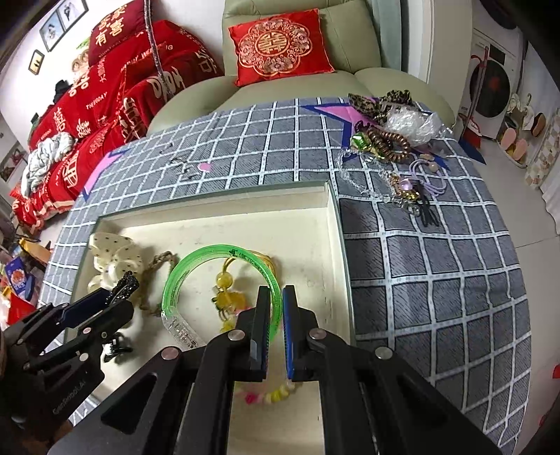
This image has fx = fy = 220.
Who is nearer to the camera, the spot at (x=370, y=286) or the spot at (x=317, y=153)? Tell me briefly.
Answer:
The spot at (x=370, y=286), it seems.
Is the spot at (x=148, y=74) farther from the camera than the spot at (x=406, y=162)?
Answer:
yes
How far is the spot at (x=260, y=390) from the spot at (x=370, y=286)? Tell me briefly.
Answer:
I get 115 mm.
